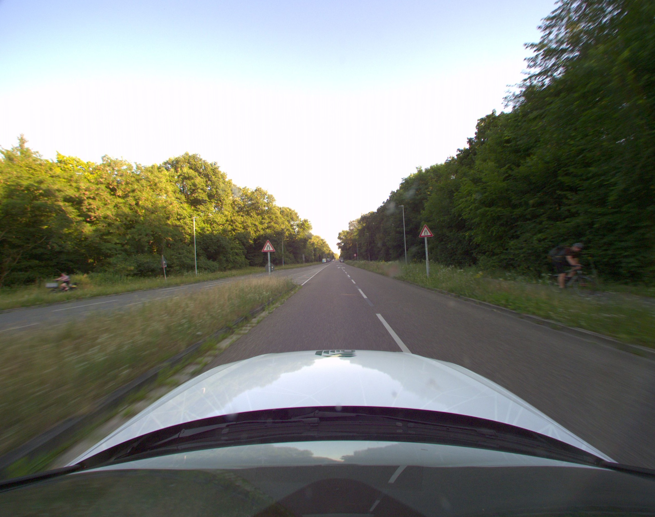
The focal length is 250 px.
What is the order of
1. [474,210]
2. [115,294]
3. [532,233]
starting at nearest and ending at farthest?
1. [532,233]
2. [474,210]
3. [115,294]

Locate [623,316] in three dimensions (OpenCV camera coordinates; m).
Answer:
(5.39, 1.09, 4.54)

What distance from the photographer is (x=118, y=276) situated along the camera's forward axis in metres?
23.8

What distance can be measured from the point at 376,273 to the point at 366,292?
50.2 feet

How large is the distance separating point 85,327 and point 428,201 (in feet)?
72.9

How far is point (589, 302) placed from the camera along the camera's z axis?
5.75 metres

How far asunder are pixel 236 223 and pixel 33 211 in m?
26.3

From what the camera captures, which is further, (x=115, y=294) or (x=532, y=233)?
(x=115, y=294)

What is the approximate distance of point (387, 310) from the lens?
7.37 meters

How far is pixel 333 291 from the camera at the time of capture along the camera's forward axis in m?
11.9

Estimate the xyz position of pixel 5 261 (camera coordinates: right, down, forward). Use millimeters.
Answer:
(-32838, 493, 24621)

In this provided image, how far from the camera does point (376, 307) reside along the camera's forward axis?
25.8ft

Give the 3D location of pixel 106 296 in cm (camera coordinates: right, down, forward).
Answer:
(-1568, 273, 1700)

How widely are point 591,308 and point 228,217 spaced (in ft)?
171

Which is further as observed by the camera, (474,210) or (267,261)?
(267,261)

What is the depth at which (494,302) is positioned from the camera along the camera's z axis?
24.8ft

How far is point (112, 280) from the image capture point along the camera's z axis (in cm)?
2323

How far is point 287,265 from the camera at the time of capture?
235ft

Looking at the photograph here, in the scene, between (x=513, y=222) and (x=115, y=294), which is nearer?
(x=513, y=222)

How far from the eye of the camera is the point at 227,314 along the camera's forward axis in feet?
18.9

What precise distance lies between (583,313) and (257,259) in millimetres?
58453

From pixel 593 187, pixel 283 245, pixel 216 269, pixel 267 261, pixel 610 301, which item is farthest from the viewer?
pixel 283 245

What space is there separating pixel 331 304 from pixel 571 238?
1040 cm
